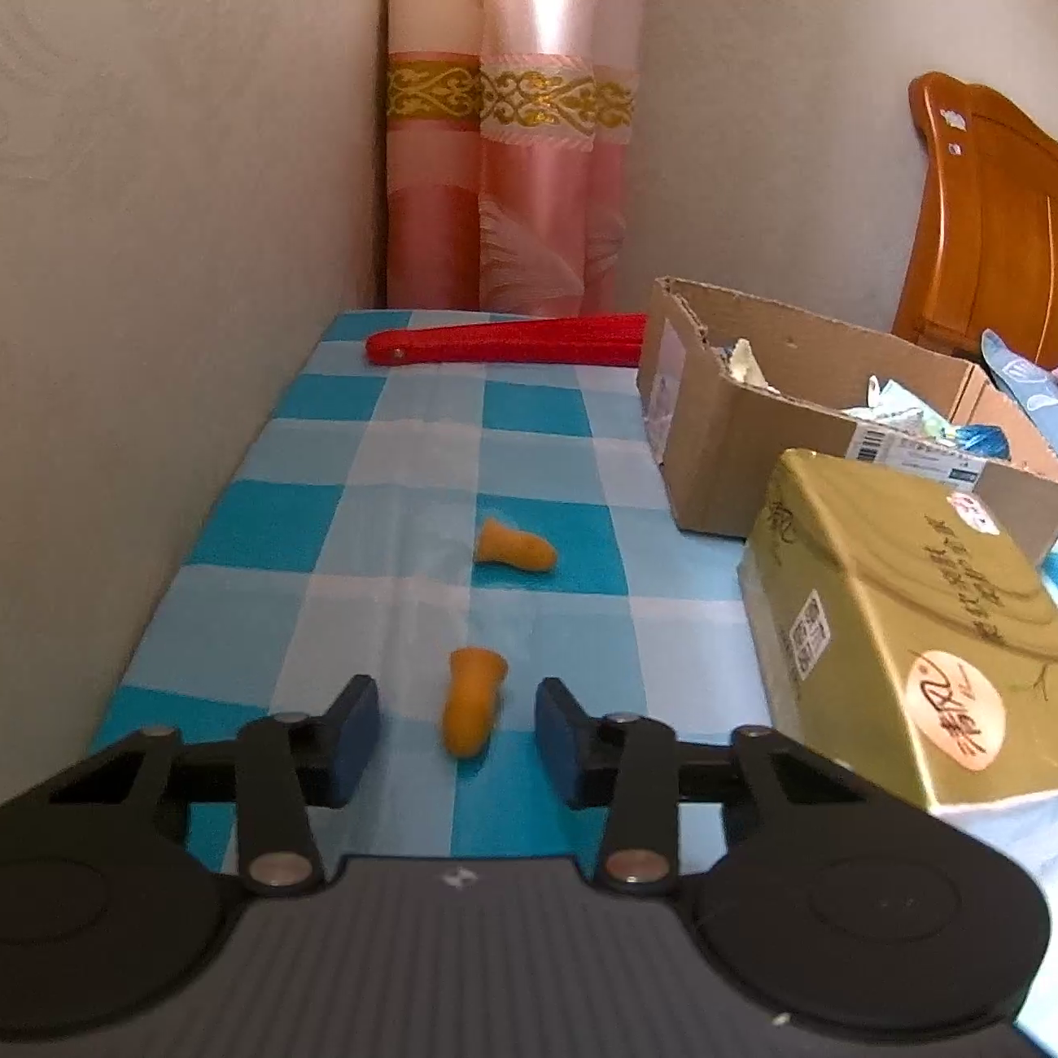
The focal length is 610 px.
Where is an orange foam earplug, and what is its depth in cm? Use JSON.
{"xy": [476, 670], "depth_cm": 16.0}
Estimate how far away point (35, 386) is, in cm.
11.9
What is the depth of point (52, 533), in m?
0.13
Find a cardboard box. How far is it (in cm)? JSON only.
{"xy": [716, 431], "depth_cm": 20.1}
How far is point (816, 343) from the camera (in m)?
0.28
